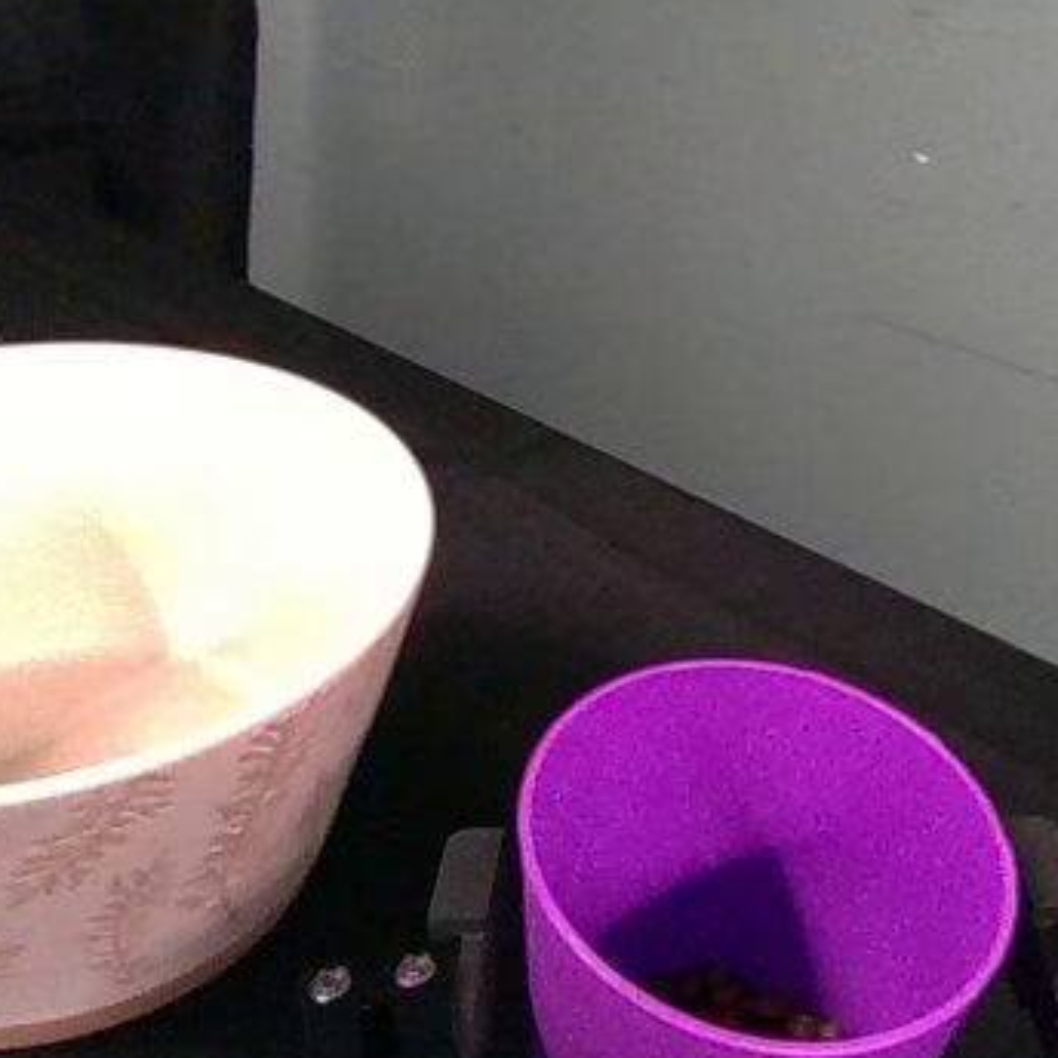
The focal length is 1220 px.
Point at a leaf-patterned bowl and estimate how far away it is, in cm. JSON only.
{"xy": [50, 613], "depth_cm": 26.1}
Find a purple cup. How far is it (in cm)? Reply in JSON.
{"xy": [748, 816], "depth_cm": 16.5}
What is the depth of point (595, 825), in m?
0.160
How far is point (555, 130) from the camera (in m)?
0.738
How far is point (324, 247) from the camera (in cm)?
89.4
